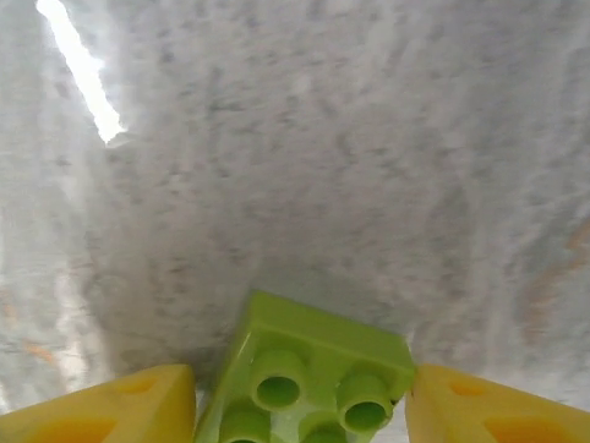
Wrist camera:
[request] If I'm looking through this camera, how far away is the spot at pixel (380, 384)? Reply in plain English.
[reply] Roughly 84 mm from the viewpoint.
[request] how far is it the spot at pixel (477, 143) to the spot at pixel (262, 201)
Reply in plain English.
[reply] approx 35 mm
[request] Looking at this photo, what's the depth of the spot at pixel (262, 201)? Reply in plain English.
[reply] 79 mm, roughly.
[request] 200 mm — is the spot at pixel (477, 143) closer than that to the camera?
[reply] yes
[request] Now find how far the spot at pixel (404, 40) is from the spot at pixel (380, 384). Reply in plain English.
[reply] Around 56 mm, point to point.
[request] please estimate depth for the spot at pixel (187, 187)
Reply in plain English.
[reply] Approximately 77 mm.
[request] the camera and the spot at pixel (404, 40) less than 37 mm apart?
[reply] no
